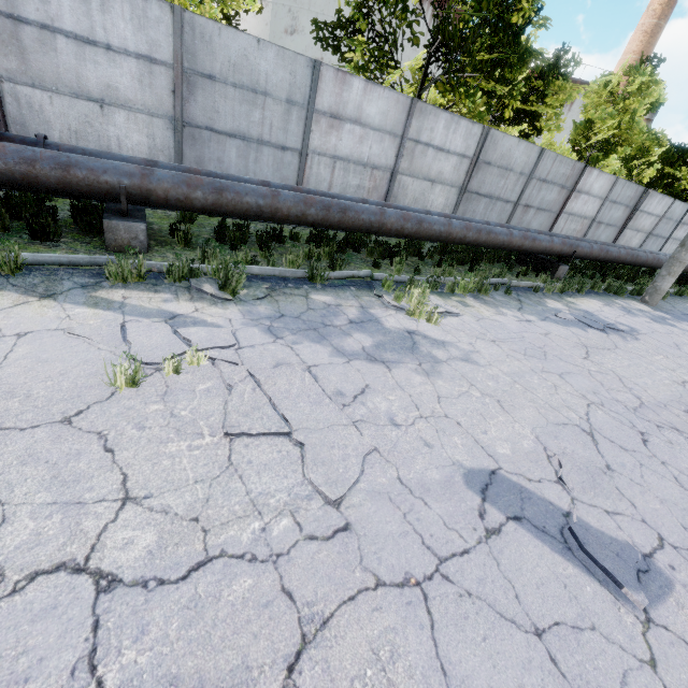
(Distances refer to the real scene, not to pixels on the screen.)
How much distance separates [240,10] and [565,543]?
1563cm

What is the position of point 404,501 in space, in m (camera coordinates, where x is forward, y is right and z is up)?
(2.73, 0.48, -1.25)

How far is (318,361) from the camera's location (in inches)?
163

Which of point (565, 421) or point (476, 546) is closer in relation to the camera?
point (476, 546)

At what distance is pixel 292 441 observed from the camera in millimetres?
2998

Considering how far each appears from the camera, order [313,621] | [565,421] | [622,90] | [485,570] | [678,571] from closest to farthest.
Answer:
[313,621] < [485,570] < [678,571] < [565,421] < [622,90]

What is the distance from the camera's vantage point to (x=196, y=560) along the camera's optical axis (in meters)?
2.04

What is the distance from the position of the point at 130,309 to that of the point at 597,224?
19635mm

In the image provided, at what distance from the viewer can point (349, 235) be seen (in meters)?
9.34

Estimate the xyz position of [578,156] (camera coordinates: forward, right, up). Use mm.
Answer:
(18656, 12739, 10173)

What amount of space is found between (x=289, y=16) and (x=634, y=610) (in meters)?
83.5

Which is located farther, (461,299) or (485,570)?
(461,299)

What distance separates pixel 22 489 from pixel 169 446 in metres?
0.85

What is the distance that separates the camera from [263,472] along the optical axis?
2.66 meters

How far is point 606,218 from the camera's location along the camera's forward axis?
53.8 ft

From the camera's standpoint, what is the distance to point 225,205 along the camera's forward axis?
19.2ft

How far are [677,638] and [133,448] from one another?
4.00 meters

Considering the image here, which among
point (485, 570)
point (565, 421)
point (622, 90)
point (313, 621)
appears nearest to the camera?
point (313, 621)

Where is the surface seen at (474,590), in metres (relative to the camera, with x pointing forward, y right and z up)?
(2.26, 0.86, -1.62)

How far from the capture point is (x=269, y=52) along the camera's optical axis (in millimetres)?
7398

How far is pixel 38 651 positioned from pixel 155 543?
1.97ft

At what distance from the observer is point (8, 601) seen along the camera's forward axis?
67.1 inches

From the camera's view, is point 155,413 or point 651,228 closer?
point 155,413
